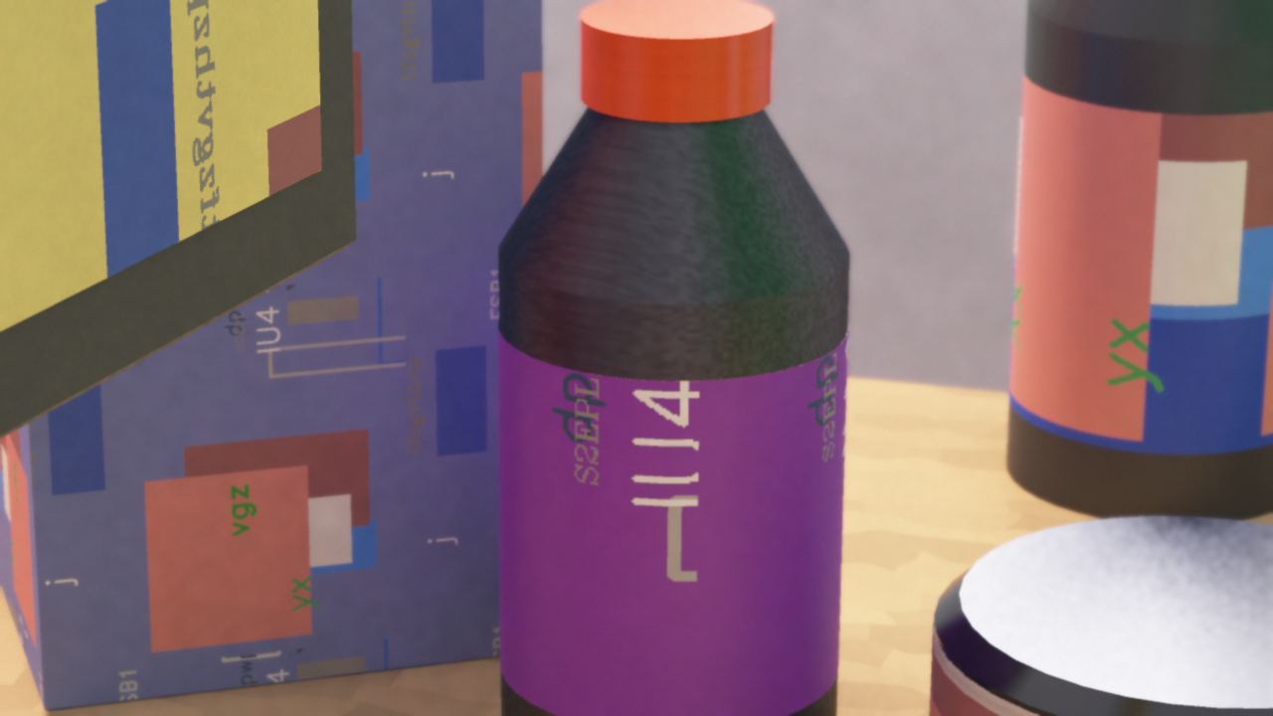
[request] which is deeper the bottle at (x=672, y=390) or the spot at pixel (x=165, y=289)
Use a full sentence.
[reply] Ranking the bottle at (x=672, y=390) and the spot at pixel (x=165, y=289) by depth, the farther comes out as the bottle at (x=672, y=390).
[request] How far is the spot at pixel (x=572, y=97) from where the picture was taken in m? Use a full sentence.
[reply] The camera sees the spot at pixel (x=572, y=97) at a depth of 1.12 m.
[request] ok so the spot at pixel (x=661, y=209) and the spot at pixel (x=846, y=587), which one is further away from the camera in this shot
Use a full sentence.
[reply] Of the spot at pixel (x=661, y=209) and the spot at pixel (x=846, y=587), the one farther from the camera is the spot at pixel (x=846, y=587).
[request] Please report the distance between the lens and the spot at pixel (x=1009, y=298). [m] Answer in a sentence.
[reply] The distance from the camera to the spot at pixel (x=1009, y=298) comes out to 1.10 m.
[request] How far from the camera would you say the spot at pixel (x=409, y=175) is in m? Tell me briefly.
[reply] The spot at pixel (x=409, y=175) sits 0.56 m from the camera.
[request] distance camera the spot at pixel (x=292, y=470)
[m] Use a full sentence.
[reply] In camera coordinates, the spot at pixel (x=292, y=470) has a depth of 0.57 m.
